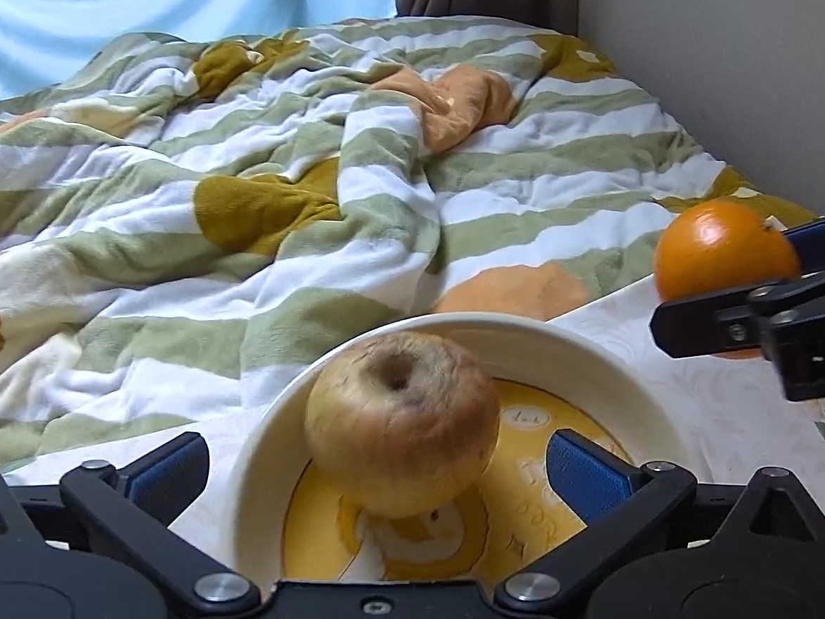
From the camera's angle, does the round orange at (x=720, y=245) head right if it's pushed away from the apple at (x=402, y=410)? yes
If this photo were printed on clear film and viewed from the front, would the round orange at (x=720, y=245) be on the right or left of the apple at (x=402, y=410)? right
